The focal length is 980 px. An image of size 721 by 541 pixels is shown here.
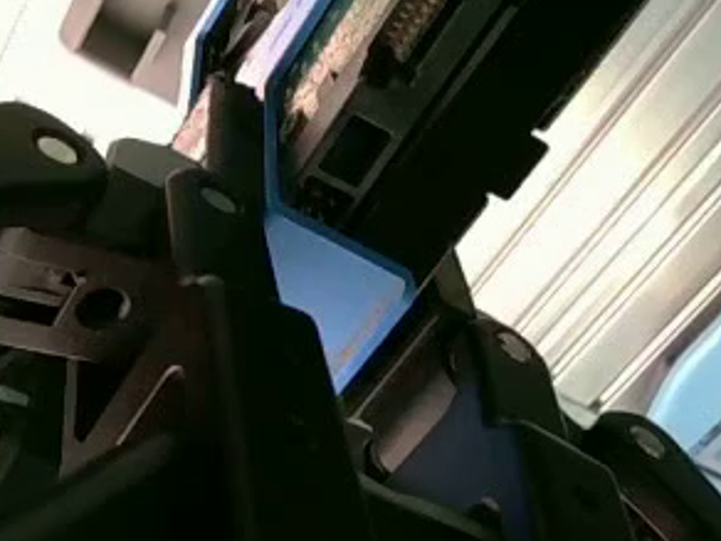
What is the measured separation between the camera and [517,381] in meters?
0.129

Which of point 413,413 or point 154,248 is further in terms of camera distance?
point 413,413

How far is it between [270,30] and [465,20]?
59 millimetres

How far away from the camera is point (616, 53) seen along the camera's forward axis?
0.517 meters

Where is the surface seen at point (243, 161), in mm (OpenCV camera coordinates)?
(-16, -15, 131)

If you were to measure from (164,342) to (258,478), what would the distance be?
0.027 m

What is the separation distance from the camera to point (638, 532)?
124mm

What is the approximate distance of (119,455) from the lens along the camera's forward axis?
83 millimetres

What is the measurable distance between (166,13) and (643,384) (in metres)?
0.368

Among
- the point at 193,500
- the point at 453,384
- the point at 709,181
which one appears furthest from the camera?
the point at 709,181

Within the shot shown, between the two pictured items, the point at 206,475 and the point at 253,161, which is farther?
the point at 253,161

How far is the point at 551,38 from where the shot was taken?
0.431ft

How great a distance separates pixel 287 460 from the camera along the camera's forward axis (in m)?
0.083

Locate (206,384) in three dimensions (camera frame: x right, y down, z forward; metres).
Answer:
(-0.014, 0.010, 0.090)

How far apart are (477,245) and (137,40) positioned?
0.224 metres

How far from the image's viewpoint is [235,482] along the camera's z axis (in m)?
0.079

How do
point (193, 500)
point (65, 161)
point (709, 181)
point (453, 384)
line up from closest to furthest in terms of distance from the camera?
1. point (193, 500)
2. point (65, 161)
3. point (453, 384)
4. point (709, 181)

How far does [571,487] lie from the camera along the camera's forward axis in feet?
0.346

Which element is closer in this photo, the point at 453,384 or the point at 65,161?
the point at 65,161

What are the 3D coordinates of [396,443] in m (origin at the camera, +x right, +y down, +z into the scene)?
(0.005, 0.023, 0.134)

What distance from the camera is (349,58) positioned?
0.139m

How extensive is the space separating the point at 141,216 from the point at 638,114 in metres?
0.462
